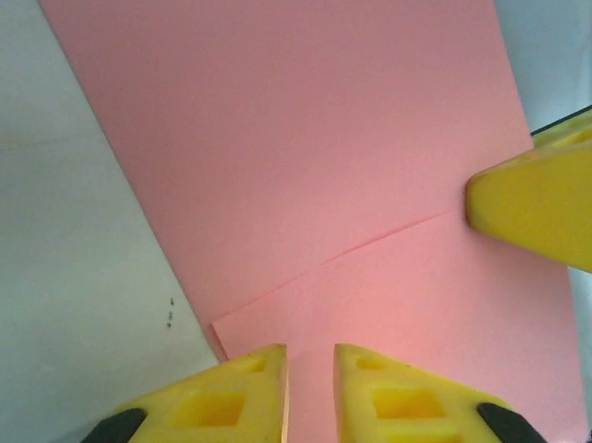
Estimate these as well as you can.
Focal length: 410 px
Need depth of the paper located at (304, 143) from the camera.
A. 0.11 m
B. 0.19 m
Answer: A
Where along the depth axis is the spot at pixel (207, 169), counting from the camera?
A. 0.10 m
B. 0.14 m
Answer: A
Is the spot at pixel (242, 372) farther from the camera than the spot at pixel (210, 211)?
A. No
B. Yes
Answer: A
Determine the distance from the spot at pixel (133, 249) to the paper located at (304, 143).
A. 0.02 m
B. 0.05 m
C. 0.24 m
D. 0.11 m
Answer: B
